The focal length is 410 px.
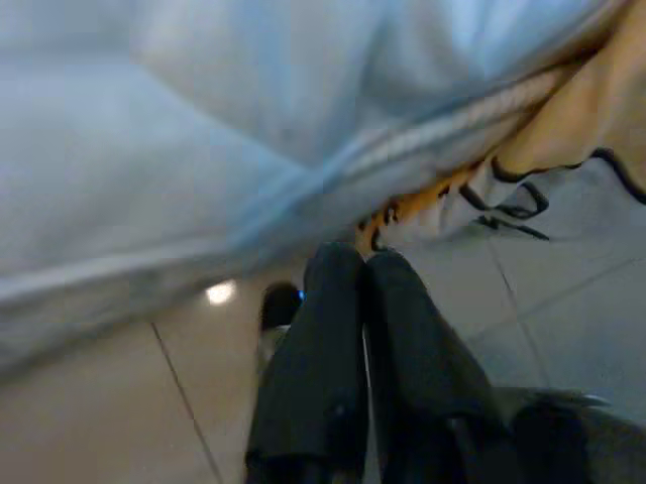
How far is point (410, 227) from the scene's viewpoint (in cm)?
22.3

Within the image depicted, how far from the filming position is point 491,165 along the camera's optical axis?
16.3cm

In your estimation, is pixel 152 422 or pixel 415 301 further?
pixel 152 422

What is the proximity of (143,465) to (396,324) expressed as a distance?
0.625 m

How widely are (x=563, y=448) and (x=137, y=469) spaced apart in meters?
0.633

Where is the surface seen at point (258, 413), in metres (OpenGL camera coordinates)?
(-0.010, -0.025, -0.060)

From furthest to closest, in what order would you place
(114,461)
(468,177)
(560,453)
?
(114,461)
(468,177)
(560,453)

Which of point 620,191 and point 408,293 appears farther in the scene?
point 620,191

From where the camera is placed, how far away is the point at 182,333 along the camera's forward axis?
571 mm

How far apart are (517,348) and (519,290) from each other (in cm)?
9.7

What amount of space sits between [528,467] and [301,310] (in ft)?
0.148

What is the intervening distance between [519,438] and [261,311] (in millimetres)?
536

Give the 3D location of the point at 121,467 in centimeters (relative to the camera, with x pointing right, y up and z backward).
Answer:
(-28.1, -30.2, -55.1)

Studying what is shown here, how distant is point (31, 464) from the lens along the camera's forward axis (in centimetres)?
53.0

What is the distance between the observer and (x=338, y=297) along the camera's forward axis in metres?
0.076

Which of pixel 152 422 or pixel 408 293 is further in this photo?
pixel 152 422

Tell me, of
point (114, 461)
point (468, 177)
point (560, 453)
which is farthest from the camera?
point (114, 461)

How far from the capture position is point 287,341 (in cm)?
6.8

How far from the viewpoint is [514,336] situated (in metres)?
0.692

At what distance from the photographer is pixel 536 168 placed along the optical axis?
0.522 feet

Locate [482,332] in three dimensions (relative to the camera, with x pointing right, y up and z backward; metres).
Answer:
(0.253, -0.145, -0.674)

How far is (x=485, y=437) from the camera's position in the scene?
0.058 meters

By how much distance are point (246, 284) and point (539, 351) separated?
0.505 m
